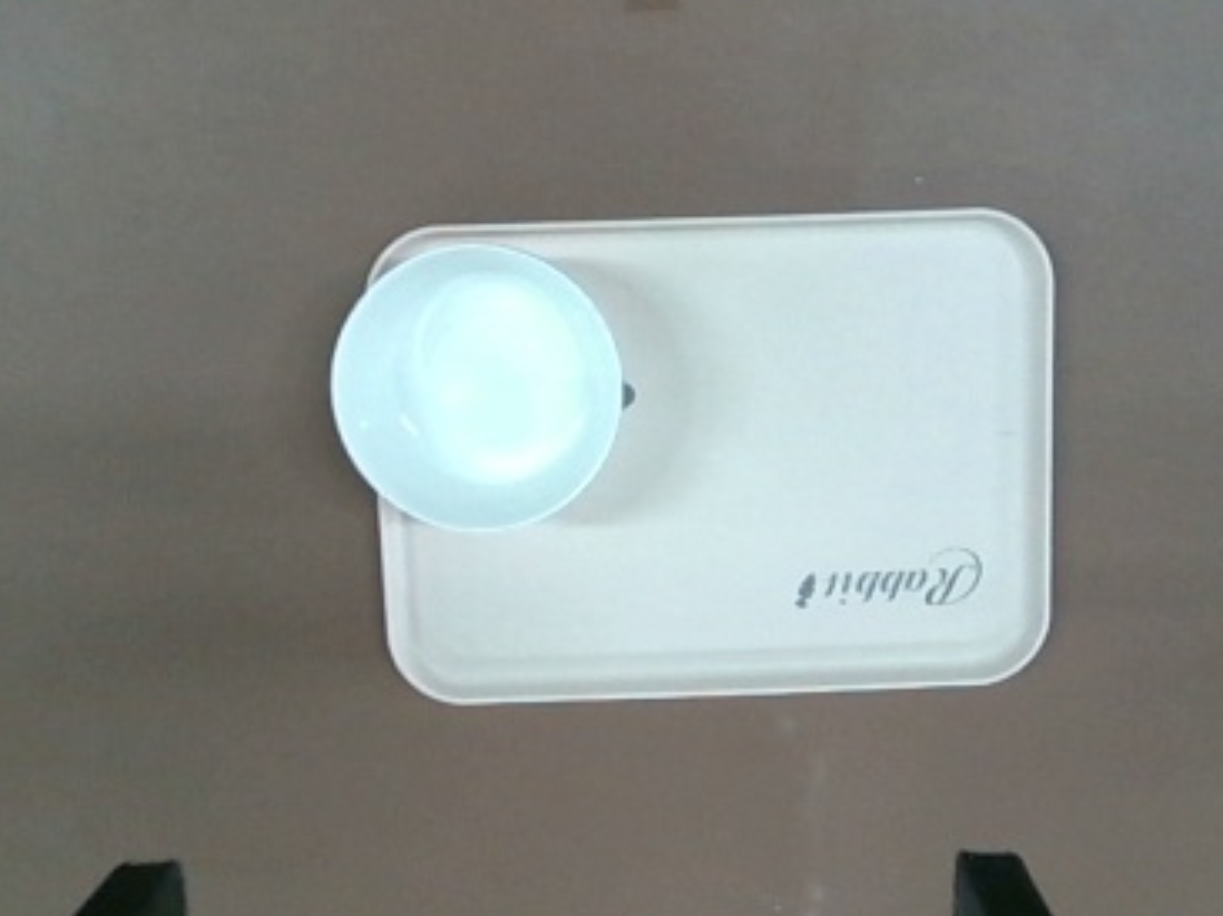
The estimated width of the bowl at (472, 376) is 5 inches.
